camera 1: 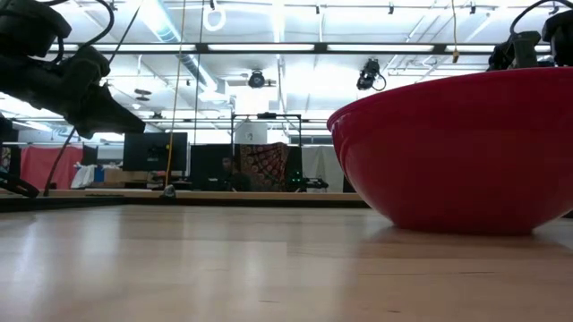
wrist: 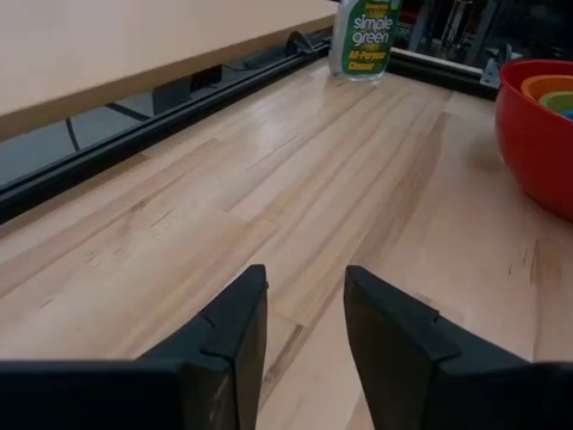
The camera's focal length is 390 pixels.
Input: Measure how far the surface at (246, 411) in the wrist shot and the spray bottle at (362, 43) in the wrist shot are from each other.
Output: roughly 64.6 centimeters
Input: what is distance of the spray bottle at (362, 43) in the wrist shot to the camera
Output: roughly 62.3 centimeters
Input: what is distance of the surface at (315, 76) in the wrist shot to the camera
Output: roughly 65.1 centimeters
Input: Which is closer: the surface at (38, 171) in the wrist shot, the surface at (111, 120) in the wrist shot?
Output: the surface at (38, 171) in the wrist shot
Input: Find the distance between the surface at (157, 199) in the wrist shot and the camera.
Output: roughly 35.6 centimeters
